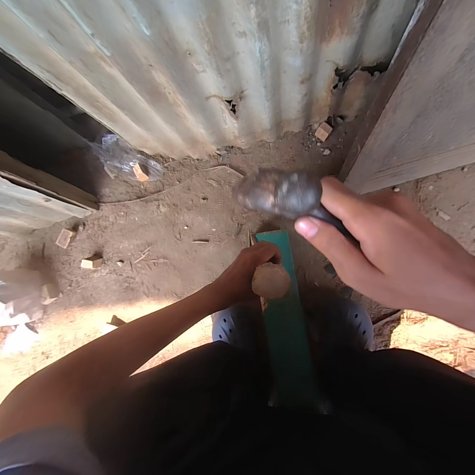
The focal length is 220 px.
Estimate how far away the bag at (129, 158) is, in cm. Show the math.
Edges: (101, 138), (159, 178)
Actual span ≈ 22.3 cm
Span in the image = √((159 - 101)² + (178 - 138)²) = 70 px
Depth = focal length × actual span / span in the image = 220 × 22.3 / 70 = 70.1 cm
